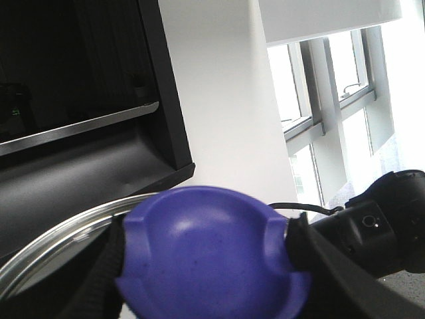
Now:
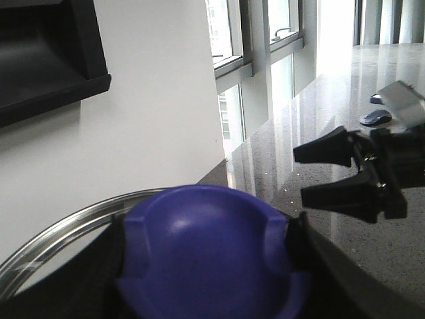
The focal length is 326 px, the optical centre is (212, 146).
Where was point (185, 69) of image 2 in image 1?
[258, 144]
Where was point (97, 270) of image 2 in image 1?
on the gripper
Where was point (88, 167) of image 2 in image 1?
hidden
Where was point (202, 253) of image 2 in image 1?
moved
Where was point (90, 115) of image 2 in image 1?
hidden
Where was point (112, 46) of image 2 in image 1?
[194, 135]
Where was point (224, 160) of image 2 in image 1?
hidden
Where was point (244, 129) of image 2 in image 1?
[321, 193]
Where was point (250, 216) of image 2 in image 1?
moved
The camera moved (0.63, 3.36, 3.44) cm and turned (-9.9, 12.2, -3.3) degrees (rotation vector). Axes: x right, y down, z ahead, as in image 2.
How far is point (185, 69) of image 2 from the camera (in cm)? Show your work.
Same point in image 1: (258, 144)
Lens distortion: small
Without the rotation = (258, 144) rotated by (9.9, -12.2, 3.3) degrees = (190, 88)
Parallax in y = 88 - 69 = 19 px
Pixels from centre = 88 - 146 = -58 px
Depth = (focal length · move down - pixels from centre · move ahead) / parallax = (326 · 3.36 - (-58) · 3.44) / 19 = (1095.36 - (-199.52)) / 19 = 1294.88 / 19 = 68.2 cm
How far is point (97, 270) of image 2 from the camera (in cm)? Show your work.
Same point in image 1: it moves with the camera, so can't triangulate
Depth ≈ 9.0 cm
